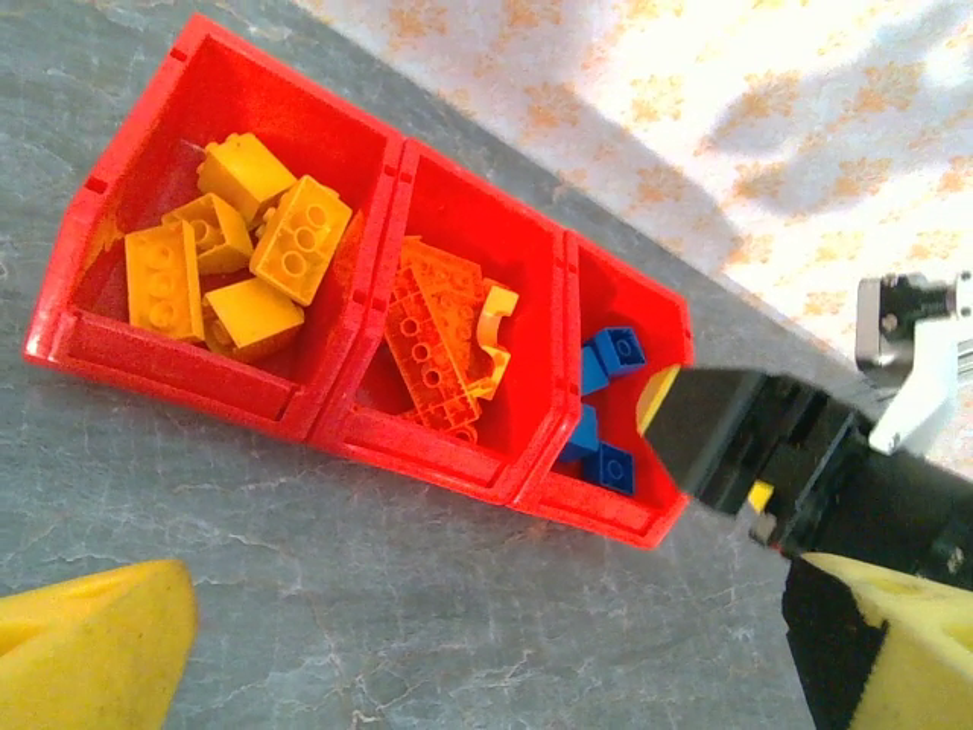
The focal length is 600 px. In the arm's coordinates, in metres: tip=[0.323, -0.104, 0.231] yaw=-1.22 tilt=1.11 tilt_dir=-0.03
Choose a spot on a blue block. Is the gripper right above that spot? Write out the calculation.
Blue block: pixel (610, 467)
Where the gripper would land: (180, 665)
Offset right in the image ≈ 0.240 m
Offset up in the image ≈ 0.129 m
Image right, in the arm's axes = (cos(yaw), sin(yaw)) = (cos(-1.22), sin(-1.22)) = (0.344, -0.939)
Image up, in the arm's axes = (-sin(yaw), cos(yaw)) = (0.939, 0.344)
Move = offset right × image right + offset up × image up = 0.240 × (0.344, -0.939) + 0.129 × (0.939, 0.344) = (0.204, -0.181) m
Goal = tip + move = (0.323, -0.104) + (0.204, -0.181) = (0.527, -0.285) m
Distance to move = √(0.204² + (-0.181)²) = 0.273 m
Lined up (within 0.02 m)? 0.273 ≥ 0.02, so no
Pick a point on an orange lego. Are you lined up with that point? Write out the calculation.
Orange lego: pixel (301, 231)
Where the gripper would land: (180, 665)
Offset right in the image ≈ 0.002 m
Offset up in the image ≈ 0.200 m
Image right, in the arm's axes = (cos(yaw), sin(yaw)) = (cos(-1.22), sin(-1.22)) = (0.344, -0.939)
Image up, in the arm's axes = (-sin(yaw), cos(yaw)) = (0.939, 0.344)
Move = offset right × image right + offset up × image up = 0.002 × (0.344, -0.939) + 0.200 × (0.939, 0.344) = (0.188, 0.067) m
Goal = tip + move = (0.323, -0.104) + (0.188, 0.067) = (0.511, -0.037) m
Distance to move = √(0.188² + 0.067²) = 0.200 m
Lined up (within 0.02 m)? 0.200 ≥ 0.02, so no
